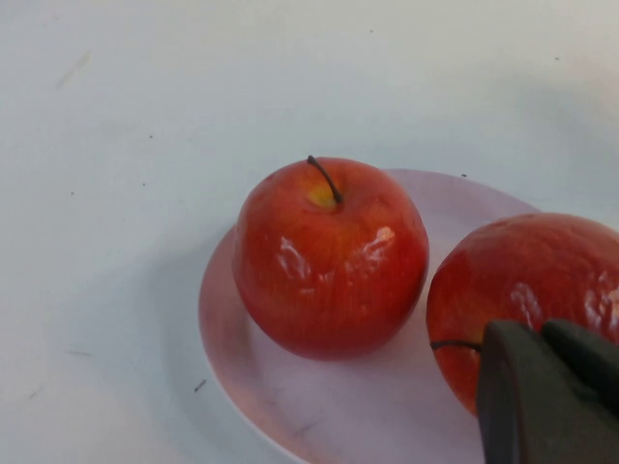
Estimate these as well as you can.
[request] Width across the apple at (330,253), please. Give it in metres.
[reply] 0.08 metres
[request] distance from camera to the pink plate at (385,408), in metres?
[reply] 0.23 metres
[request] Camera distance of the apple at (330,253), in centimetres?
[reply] 21 centimetres
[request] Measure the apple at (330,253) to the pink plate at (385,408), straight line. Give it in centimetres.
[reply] 7 centimetres
